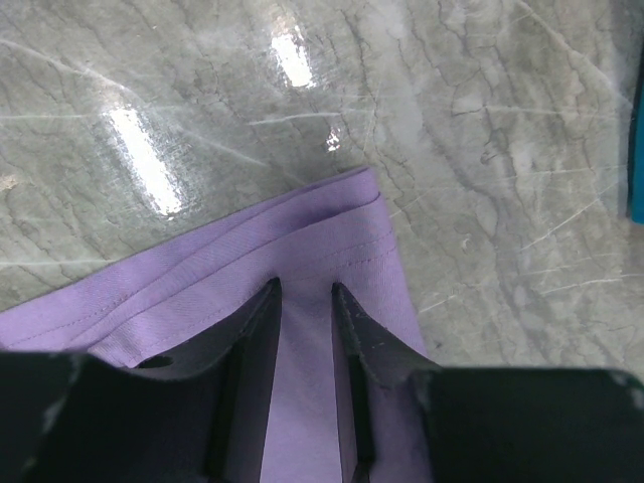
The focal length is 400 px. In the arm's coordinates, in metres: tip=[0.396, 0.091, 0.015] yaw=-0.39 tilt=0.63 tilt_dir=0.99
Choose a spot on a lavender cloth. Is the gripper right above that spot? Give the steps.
Lavender cloth: pixel (323, 233)
Spot straight below the gripper: (304, 288)
Gap right in the picture ~ 0.007 m
Gap up in the picture ~ 0.021 m
Picture right, in the arm's axes = (cos(yaw), sin(yaw)) = (cos(-0.39), sin(-0.39)) = (0.925, -0.380)
Picture up, in the arm's axes = (-sin(yaw), cos(yaw)) = (0.380, 0.925)
Move = gap right * picture right + gap up * picture up = 0.007 * (0.925, -0.380) + 0.021 * (0.380, 0.925) = (0.014, 0.017) m
New position = tip + move = (0.396, 0.091) + (0.014, 0.017) = (0.410, 0.108) m
Distance to move = sqrt(0.014**2 + 0.017**2) = 0.022 m
Lined up (within 0.02 m)? 0.022 >= 0.02, so no
